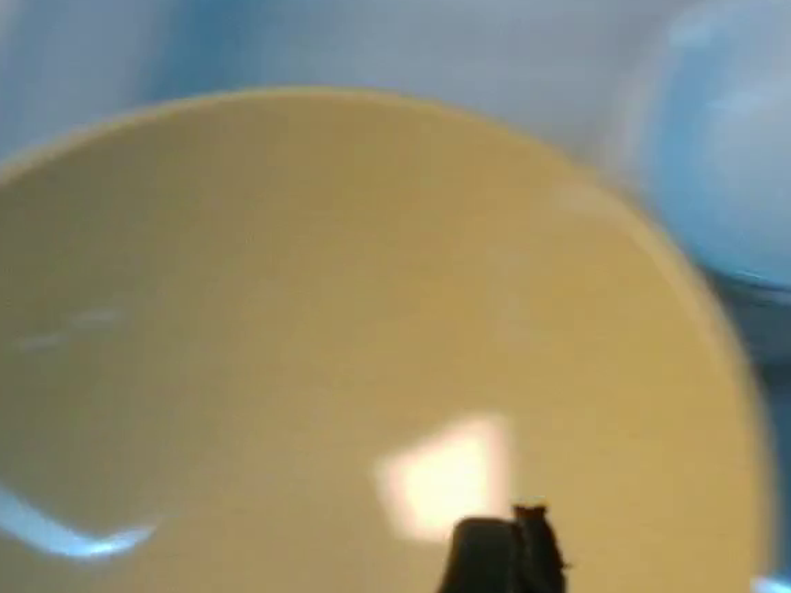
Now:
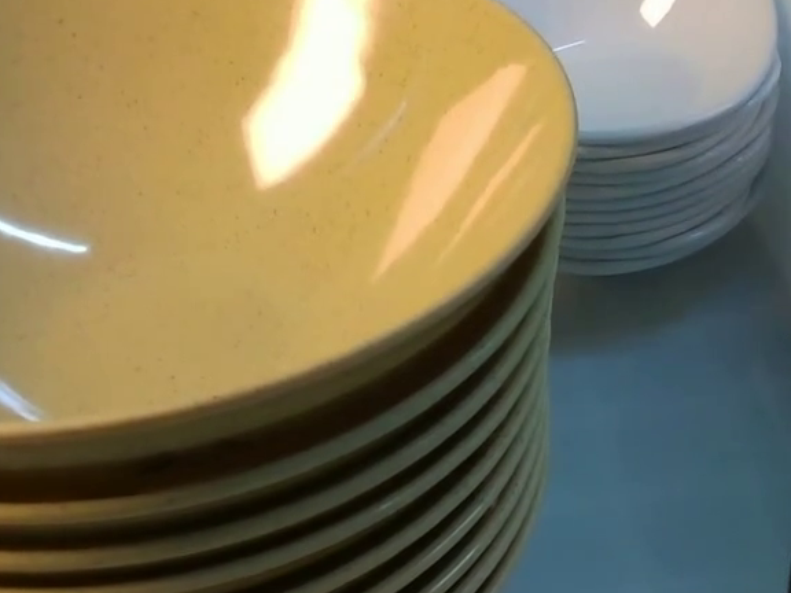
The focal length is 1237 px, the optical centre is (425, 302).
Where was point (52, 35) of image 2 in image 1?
[323, 210]
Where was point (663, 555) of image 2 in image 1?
out of view
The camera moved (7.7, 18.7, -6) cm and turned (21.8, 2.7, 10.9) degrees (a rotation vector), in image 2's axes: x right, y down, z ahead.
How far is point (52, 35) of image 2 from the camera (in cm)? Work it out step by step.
Same point in image 1: (323, 210)
Lens distortion: small
Corrected for the turn = (323, 210) rotated by (-21.8, -2.7, -10.9) degrees = (288, 720)
Parallax in y = 720 − 35 = 685 px
Pixels from centre = 720 − 302 = 418 px
Depth = (focal length × move down − pixels from centre × move ahead) / parallax = (1237 × 18.7 − 418 × (-6)) / 685 = (23131.9 − (-2508)) / 685 = 25639.9 / 685 = 37.4 cm
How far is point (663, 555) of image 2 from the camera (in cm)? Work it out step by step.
Same point in image 1: out of view, so can't triangulate
Estimated depth ≈ 41.7 cm
